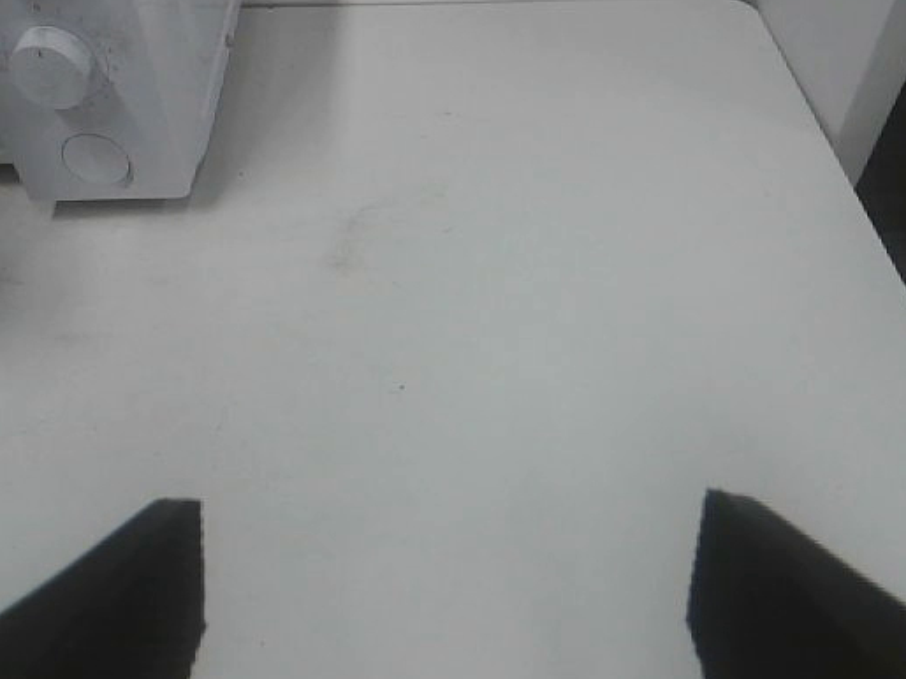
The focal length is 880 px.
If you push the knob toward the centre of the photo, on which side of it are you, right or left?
left
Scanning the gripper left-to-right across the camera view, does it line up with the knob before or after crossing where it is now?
before
